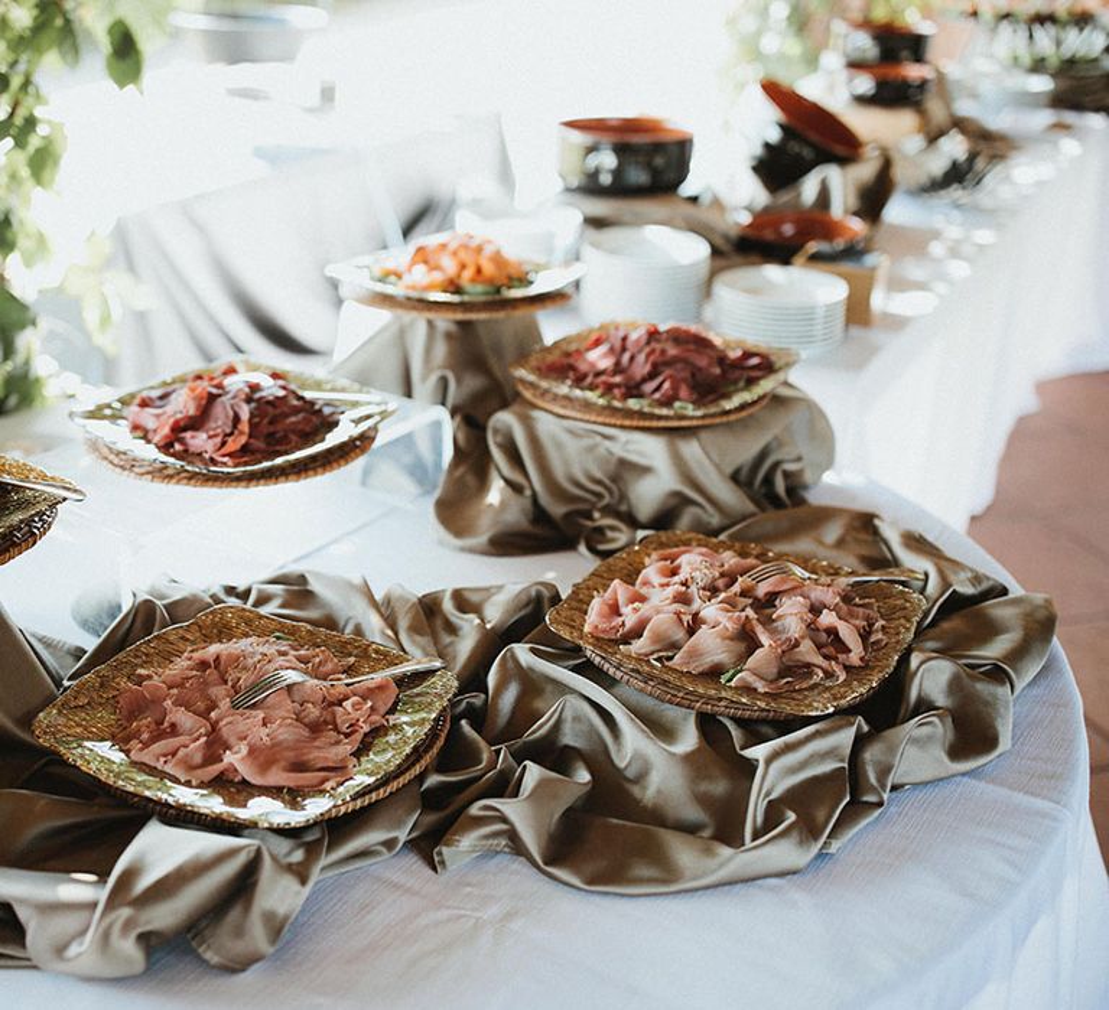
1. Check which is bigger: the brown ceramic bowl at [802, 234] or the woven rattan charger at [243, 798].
the woven rattan charger
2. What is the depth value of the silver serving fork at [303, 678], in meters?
about 1.69 meters
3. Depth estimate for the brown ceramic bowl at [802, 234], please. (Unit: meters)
about 3.23 meters
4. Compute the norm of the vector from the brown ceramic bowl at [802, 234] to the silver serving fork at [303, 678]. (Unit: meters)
about 1.76 meters
